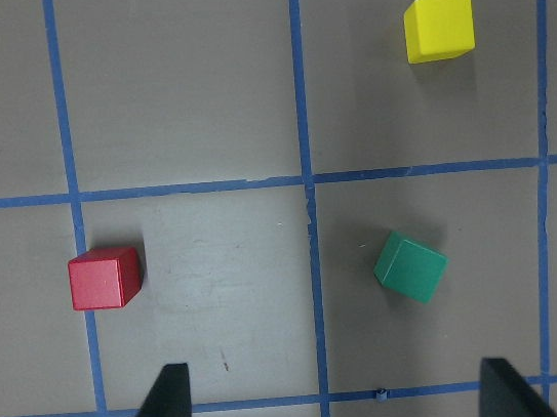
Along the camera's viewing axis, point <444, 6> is forty-one centimetres out.
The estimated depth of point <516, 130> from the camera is forty-seven centimetres.
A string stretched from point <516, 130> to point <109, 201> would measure forty-two centimetres.
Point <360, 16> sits forty-six centimetres from the camera.
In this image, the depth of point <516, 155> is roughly forty-eight centimetres.
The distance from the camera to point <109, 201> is forty-nine centimetres.
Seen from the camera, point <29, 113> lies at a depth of forty-eight centimetres.
